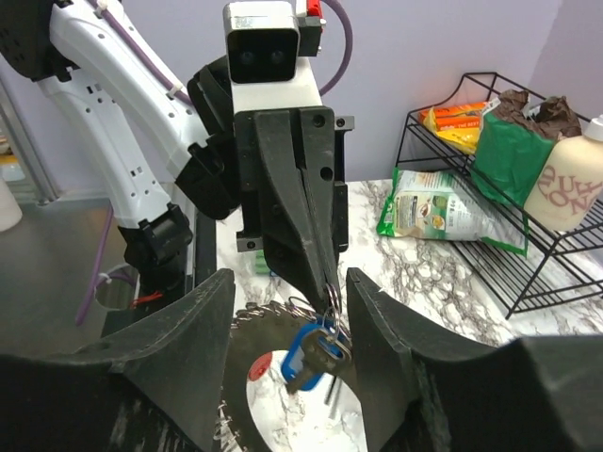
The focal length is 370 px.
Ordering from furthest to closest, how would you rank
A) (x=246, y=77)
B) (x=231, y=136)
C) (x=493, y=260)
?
(x=493, y=260) → (x=231, y=136) → (x=246, y=77)

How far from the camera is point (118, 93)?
14.02 inches

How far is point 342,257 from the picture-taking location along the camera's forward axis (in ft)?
2.196

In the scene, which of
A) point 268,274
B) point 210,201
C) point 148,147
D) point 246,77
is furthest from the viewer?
point 148,147

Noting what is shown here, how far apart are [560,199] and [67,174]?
0.872m

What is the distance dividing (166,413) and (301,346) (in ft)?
0.379

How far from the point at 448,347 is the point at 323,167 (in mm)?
160

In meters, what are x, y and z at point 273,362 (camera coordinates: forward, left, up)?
(0.507, 0.042, -0.184)

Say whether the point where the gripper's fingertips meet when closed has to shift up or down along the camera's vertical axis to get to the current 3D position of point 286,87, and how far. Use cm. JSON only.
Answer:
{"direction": "up", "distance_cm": 11.0}

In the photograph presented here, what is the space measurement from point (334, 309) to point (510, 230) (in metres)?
0.544

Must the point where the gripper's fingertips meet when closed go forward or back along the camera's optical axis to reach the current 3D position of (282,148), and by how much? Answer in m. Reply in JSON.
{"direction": "forward", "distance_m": 0.068}

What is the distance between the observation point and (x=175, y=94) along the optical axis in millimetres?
355

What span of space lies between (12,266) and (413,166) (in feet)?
2.693

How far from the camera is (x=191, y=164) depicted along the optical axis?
348 mm

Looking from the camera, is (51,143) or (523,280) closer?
(523,280)

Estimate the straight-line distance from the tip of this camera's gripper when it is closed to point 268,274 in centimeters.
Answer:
48.6

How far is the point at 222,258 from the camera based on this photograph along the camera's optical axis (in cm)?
65.2

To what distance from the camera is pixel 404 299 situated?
0.603 metres

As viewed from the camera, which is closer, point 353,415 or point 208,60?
point 353,415

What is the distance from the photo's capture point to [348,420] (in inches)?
17.91

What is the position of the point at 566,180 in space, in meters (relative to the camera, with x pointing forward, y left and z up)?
(0.489, -0.351, 0.064)

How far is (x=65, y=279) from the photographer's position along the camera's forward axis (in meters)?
0.596

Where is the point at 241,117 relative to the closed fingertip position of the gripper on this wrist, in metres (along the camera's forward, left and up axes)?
(0.075, 0.032, 0.087)

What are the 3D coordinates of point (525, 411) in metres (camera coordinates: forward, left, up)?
(0.034, -0.021, -0.017)

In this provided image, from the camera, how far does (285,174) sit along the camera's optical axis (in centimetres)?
21.4
